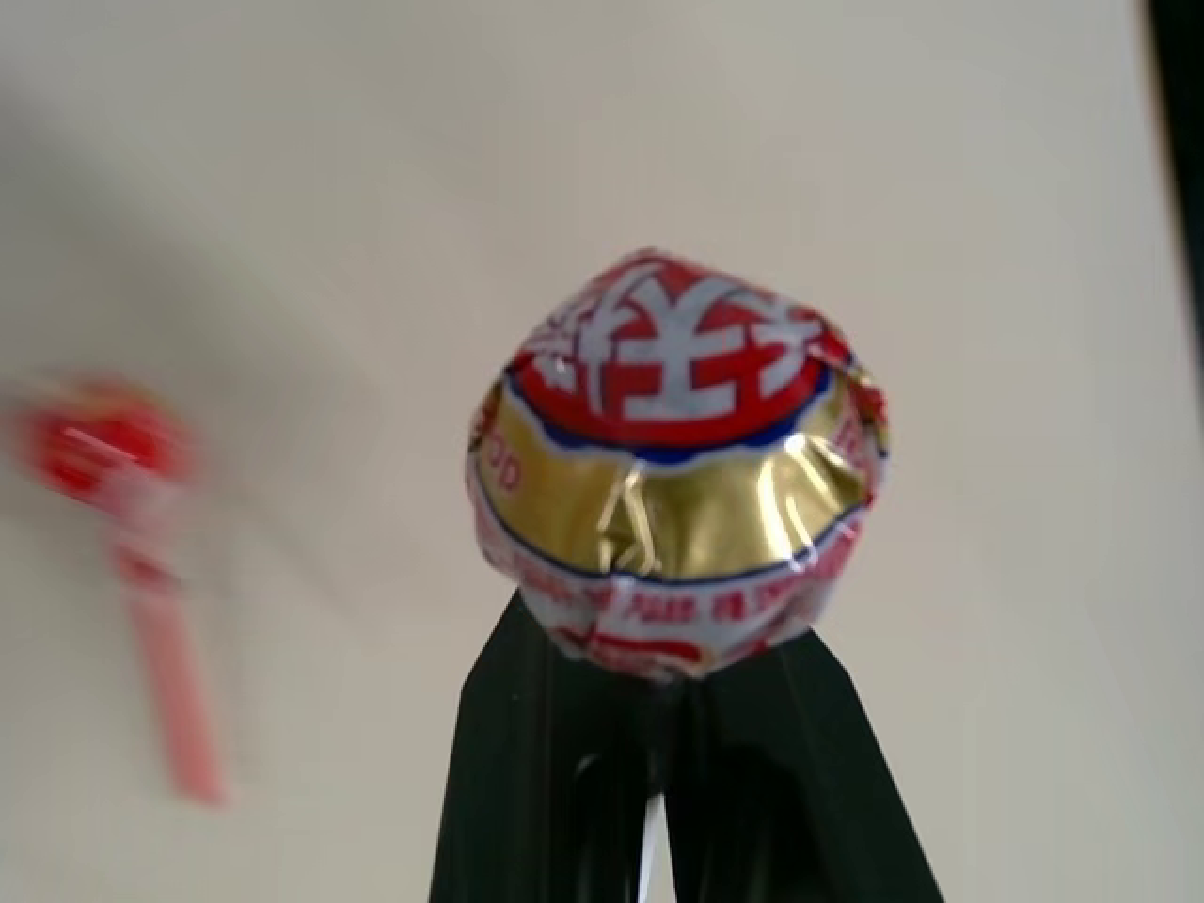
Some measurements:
### In this image, is the foil-wrapped lollipop at (680, 441) narrower than 6 cm? Yes or no?
Yes

### What distance is the foil-wrapped lollipop at (680, 441) from the camera at (cm)? Number only.
6

